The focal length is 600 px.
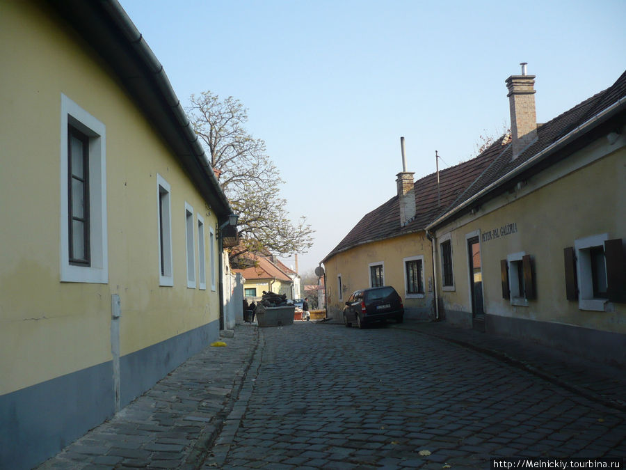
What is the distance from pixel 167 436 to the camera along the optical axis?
6.08 m

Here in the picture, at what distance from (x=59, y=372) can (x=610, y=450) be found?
4.74m

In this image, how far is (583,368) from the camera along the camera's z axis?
918 cm

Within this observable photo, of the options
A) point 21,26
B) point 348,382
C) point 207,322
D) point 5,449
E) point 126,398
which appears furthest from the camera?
point 207,322

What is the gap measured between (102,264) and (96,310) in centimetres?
56

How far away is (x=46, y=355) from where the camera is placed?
5051 mm

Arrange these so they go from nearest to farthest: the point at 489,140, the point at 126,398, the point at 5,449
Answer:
1. the point at 5,449
2. the point at 126,398
3. the point at 489,140

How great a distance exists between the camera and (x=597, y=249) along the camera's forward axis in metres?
9.70

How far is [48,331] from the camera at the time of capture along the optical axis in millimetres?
5113

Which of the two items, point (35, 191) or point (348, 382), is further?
point (348, 382)

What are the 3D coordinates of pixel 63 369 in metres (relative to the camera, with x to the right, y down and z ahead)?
(-2.22, 1.20, 5.39)

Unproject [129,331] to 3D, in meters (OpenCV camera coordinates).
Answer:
(-2.34, 1.24, 7.74)

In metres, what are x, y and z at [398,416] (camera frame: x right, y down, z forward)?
(0.95, 2.02, 6.74)

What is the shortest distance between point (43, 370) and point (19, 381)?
0.43 metres

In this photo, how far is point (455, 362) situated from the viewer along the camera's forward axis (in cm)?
1122

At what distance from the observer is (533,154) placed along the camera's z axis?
1388cm

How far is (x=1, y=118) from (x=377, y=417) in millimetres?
4762

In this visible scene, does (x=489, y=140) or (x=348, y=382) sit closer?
(x=348, y=382)

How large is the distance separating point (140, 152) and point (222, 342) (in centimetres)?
870

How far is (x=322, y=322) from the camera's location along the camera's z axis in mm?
39750

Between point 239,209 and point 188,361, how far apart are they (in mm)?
25085

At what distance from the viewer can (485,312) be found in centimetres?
1653
